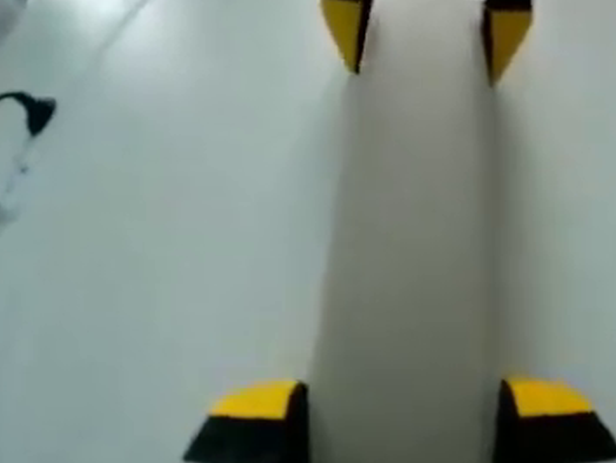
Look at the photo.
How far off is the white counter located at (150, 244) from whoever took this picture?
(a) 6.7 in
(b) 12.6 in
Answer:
a
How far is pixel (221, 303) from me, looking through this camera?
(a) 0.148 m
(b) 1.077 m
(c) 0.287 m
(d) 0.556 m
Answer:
a
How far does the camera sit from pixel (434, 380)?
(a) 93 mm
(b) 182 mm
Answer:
a
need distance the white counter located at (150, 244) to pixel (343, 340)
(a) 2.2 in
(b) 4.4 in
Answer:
b
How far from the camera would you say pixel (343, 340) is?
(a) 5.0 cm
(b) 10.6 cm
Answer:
b
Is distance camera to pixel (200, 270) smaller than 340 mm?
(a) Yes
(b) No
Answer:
a
